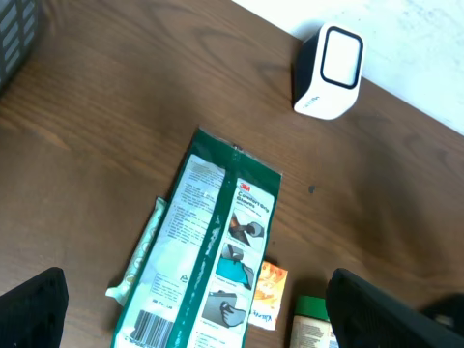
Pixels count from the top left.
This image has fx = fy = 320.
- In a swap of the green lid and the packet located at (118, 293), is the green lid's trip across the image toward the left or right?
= left
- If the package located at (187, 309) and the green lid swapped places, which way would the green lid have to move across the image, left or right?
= left
